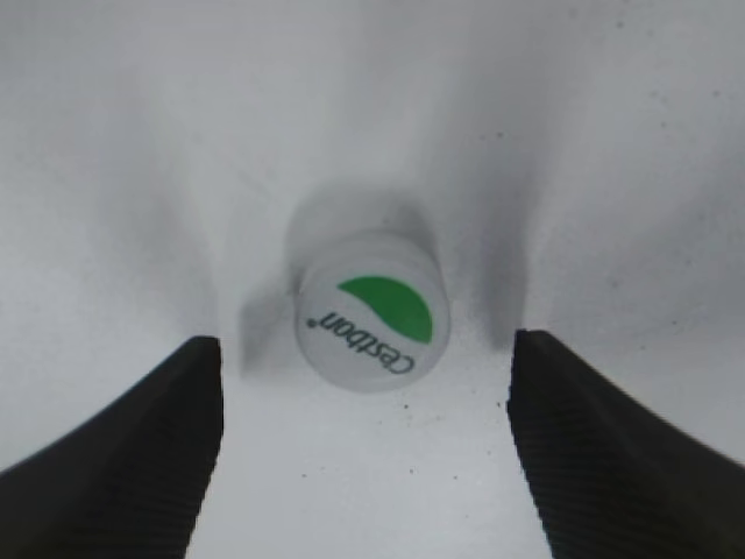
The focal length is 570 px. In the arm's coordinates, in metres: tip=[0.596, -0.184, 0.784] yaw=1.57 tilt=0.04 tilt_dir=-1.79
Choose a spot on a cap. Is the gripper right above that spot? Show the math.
Cap: pixel (370, 308)
Where the gripper would land: (369, 378)
Error right in the picture ≈ 0.001 m
Error up in the picture ≈ 0.021 m
Picture right, in the arm's axes = (cos(yaw), sin(yaw)) = (cos(1.57), sin(1.57)) = (0.001, 1.000)
Picture up, in the arm's axes = (-sin(yaw), cos(yaw)) = (-1.000, 0.001)
Move = error right · picture right + error up · picture up = 0.001 · (0.001, 1.000) + 0.021 · (-1.000, 0.001) = (-0.021, 0.001) m
New position = tip + move = (0.596, -0.184) + (-0.021, 0.001) = (0.575, -0.183) m
Length of the move = √((-0.021)² + 0.001²) = 0.021 m
Lined up (within 0.02 m)? 0.021 ≥ 0.02, so no
